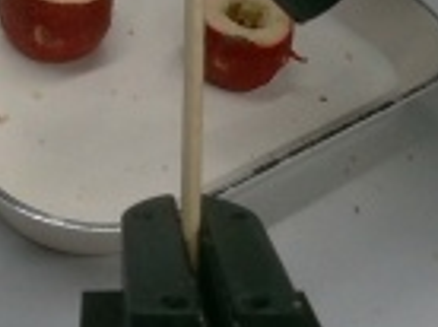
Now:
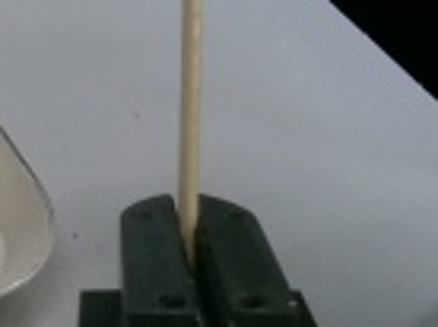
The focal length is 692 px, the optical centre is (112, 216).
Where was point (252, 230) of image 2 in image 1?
on the gripper
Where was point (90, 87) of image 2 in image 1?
out of view
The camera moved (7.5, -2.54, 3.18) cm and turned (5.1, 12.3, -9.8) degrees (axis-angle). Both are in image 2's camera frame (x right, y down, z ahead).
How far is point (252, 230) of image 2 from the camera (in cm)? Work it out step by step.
Match in image 1: it moves with the camera, so can't triangulate
Depth ≈ 9.3 cm
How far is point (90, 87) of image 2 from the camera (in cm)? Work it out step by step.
Match in image 1: out of view, so can't triangulate
Depth ≈ 27.7 cm
